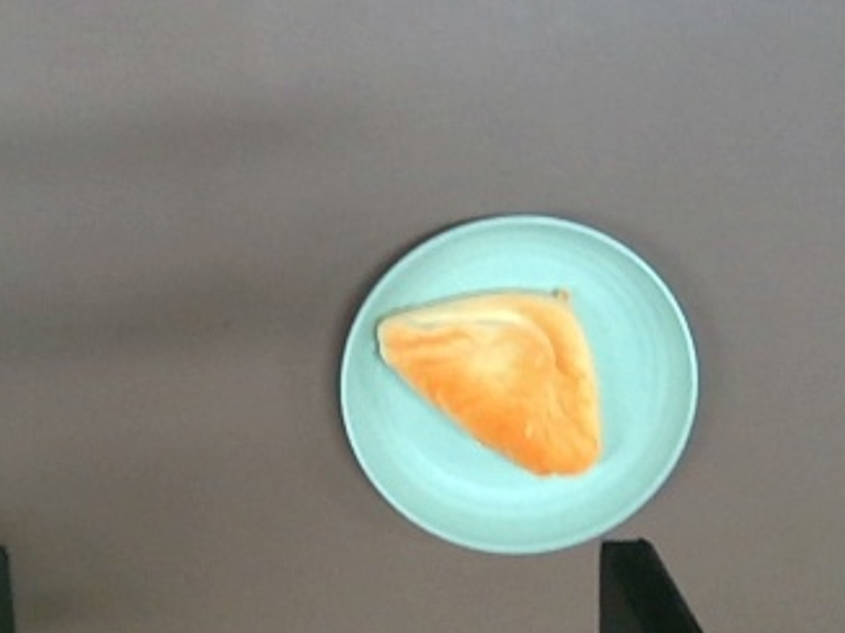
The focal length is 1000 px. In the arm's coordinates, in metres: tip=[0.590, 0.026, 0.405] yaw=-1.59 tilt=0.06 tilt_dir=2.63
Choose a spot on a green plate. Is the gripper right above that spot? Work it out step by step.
Green plate: pixel (406, 463)
Spot straight below the gripper: (385, 156)
Offset right in the picture ≈ 0.009 m
Offset up in the picture ≈ -0.177 m
Picture right, in the arm's axes = (cos(yaw), sin(yaw)) = (cos(-1.59), sin(-1.59)) = (-0.019, -1.000)
Picture up, in the arm's axes = (-sin(yaw), cos(yaw)) = (1.000, -0.019)
Move = offset right · picture right + offset up · picture up = 0.009 · (-0.019, -1.000) + (-0.177) · (1.000, -0.019) = (-0.177, -0.006) m
Target = tip + move = (0.590, 0.026) + (-0.177, -0.006) = (0.413, 0.020) m
Distance to move = √((-0.177)² + (-0.006)²) = 0.177 m
Lined up (within 0.02 m)? 0.177 ≥ 0.02, so no
